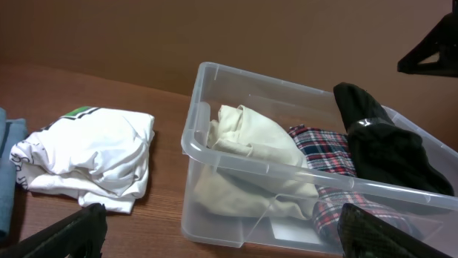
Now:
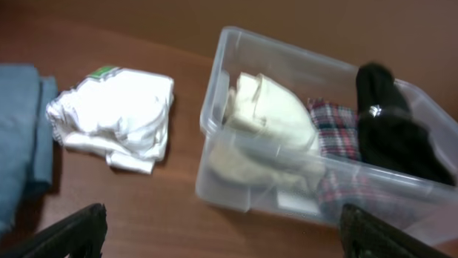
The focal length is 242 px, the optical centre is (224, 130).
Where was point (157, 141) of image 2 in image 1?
[137, 178]
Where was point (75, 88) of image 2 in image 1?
[47, 128]
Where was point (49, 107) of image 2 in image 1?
[15, 147]
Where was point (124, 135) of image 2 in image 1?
[100, 172]
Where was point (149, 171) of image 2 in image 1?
[128, 211]
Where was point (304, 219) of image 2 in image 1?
[303, 252]
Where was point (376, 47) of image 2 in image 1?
[346, 76]
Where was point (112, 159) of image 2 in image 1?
[85, 200]
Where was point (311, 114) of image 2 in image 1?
[295, 141]
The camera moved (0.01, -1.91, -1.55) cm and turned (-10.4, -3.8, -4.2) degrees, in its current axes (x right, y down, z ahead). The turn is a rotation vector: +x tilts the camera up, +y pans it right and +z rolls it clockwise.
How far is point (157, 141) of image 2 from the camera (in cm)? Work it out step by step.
Same point in image 1: (137, 178)
Lens distortion: small
Corrected for the turn = (137, 178) rotated by (10.4, 3.8, 4.2) degrees = (154, 127)
Disparity in y = 127 - 141 = -14 px
Pixels from centre = 127 - 130 = -3 px
Depth = (focal length × move down - pixels from centre × move ahead) / disparity = (242 × (-1.91) - (-3) × (-1.55)) / (-14) = (-462.22 - 4.65) / (-14) = -466.87 / (-14) = 33.3 cm
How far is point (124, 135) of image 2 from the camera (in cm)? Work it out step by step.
Same point in image 1: (100, 172)
Lens distortion: small
Corrected for the turn = (100, 172) rotated by (10.4, 3.8, 4.2) degrees = (120, 119)
Disparity in y = 119 - 135 = -16 px
Pixels from centre = 119 - 130 = -11 px
Depth = (focal length × move down - pixels from centre × move ahead) / disparity = (242 × (-1.91) - (-11) × (-1.55)) / (-16) = (-462.22 - 17.05) / (-16) = -479.27 / (-16) = 30.0 cm
